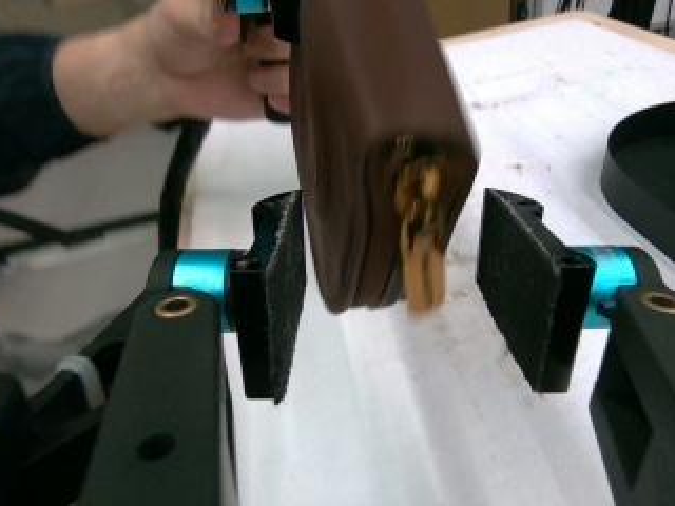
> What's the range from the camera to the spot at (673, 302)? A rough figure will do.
7 centimetres
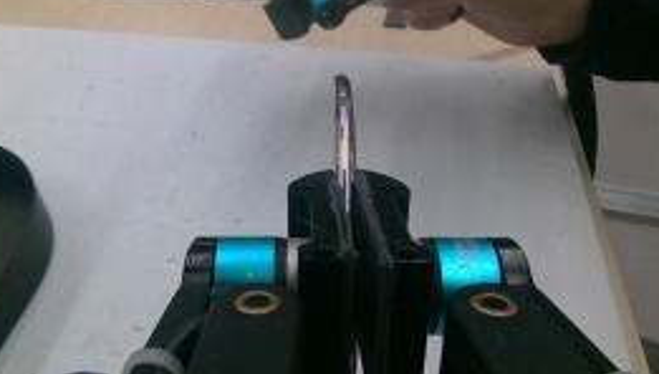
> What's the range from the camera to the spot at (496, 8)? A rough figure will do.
31 centimetres
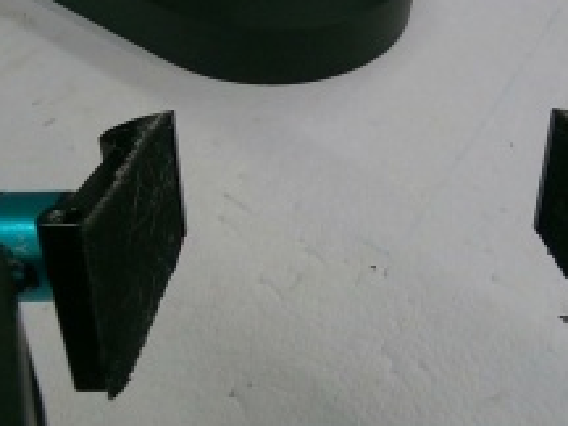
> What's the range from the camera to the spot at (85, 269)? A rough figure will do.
8 centimetres
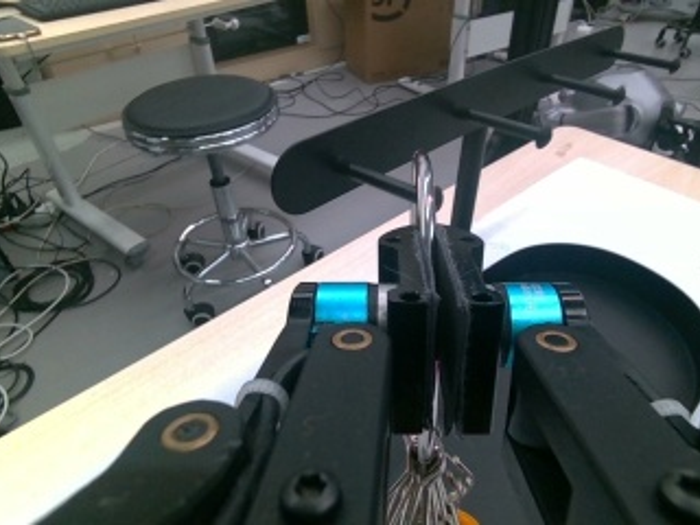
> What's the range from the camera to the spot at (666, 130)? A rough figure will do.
163 centimetres
